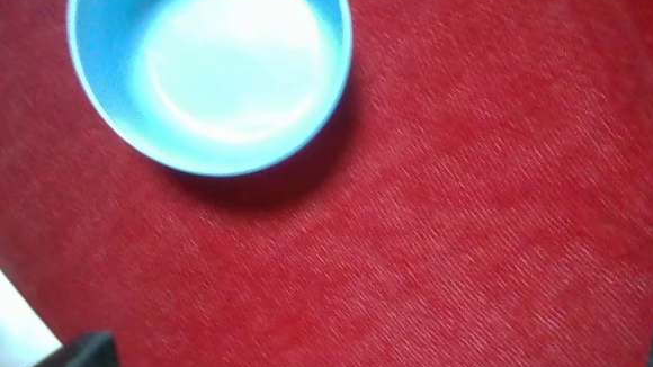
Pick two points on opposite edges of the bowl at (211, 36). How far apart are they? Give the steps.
Physical size ≈ 11.2 cm
Opposite edges: (71, 52), (350, 52)
Size in the image = 350 − 71 = 279 px
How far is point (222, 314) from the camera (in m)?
0.35
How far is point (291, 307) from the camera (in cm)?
34.6
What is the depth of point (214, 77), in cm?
32.7
